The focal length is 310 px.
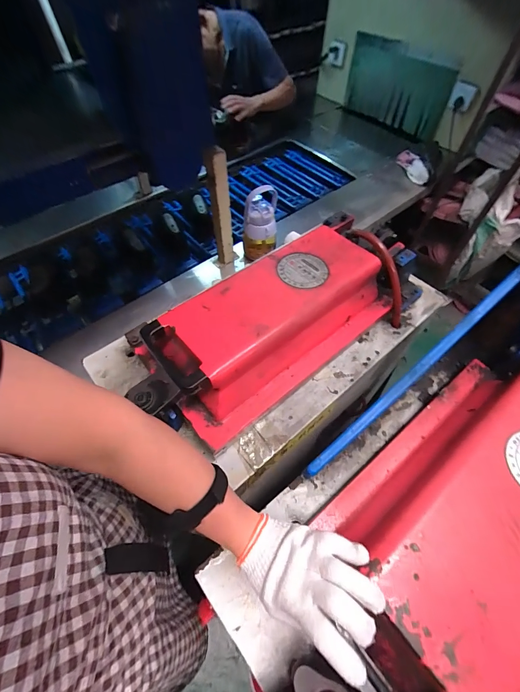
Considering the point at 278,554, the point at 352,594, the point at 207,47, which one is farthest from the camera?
the point at 207,47

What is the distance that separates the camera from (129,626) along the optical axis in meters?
0.362

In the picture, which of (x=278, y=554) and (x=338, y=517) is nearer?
(x=278, y=554)

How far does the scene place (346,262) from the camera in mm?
605

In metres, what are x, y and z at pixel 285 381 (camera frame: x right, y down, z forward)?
(0.046, 0.064, 0.563)

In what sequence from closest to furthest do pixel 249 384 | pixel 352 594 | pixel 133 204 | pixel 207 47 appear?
pixel 352 594 < pixel 249 384 < pixel 133 204 < pixel 207 47

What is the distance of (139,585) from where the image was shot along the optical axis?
39.6 centimetres

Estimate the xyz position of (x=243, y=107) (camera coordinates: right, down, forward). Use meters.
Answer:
(-0.068, -0.983, 1.278)

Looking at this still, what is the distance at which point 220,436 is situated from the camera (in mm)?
504

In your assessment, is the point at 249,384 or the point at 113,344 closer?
the point at 249,384

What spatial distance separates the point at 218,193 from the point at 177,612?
3.079 ft

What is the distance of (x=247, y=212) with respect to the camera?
35.16 inches

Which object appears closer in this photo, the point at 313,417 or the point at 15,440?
the point at 15,440

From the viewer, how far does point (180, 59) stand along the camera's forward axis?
24.99 inches

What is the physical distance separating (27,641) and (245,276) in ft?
1.704

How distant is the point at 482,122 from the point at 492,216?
344 mm

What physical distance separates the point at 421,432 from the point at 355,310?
262 mm

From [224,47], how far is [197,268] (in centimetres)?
105.2

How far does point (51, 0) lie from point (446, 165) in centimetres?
178.0

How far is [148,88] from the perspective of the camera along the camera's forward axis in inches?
25.86

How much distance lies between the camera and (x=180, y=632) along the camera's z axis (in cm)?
46.5

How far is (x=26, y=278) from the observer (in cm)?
108.8

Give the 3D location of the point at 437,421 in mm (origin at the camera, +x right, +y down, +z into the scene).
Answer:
(301, 128, 525)
